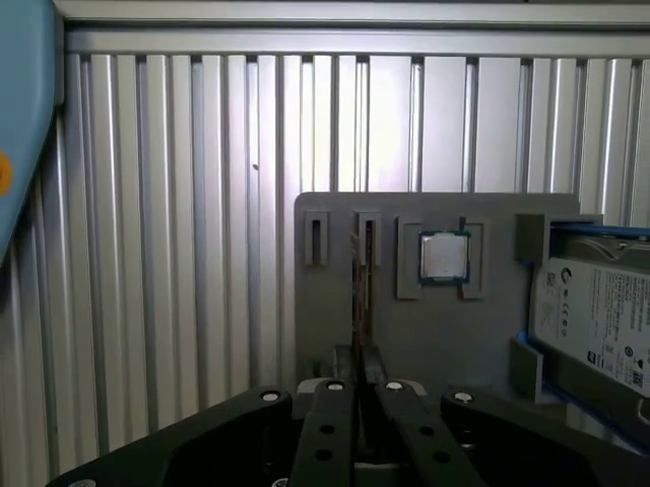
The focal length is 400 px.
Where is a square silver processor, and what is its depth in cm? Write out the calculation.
Position in the image: (445, 251)
Edge pixels: (444, 232), (444, 280)
Size in pixels = 280 - 232 = 48 px
Actual size: about 3.3 cm
Depth = focal length * actual size / size in pixels = 400 * 3.3 / 48 = 27.5 cm
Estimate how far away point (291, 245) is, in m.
0.30
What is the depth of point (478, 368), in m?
0.30
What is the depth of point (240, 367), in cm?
30.6
